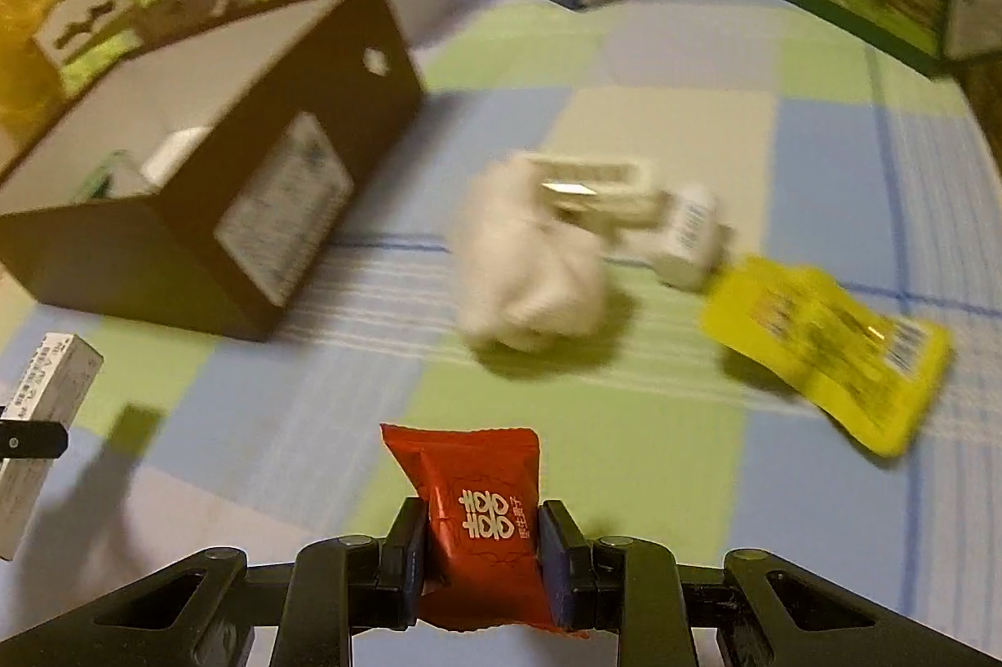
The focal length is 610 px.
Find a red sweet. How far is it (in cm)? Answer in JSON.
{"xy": [476, 479], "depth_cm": 13.6}
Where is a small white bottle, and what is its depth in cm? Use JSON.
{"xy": [685, 251], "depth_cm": 26.6}
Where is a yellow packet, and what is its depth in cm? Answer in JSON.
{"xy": [871, 368], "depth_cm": 21.7}
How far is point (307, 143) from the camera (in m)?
0.337
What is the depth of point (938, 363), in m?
0.207
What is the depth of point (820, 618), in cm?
7.2
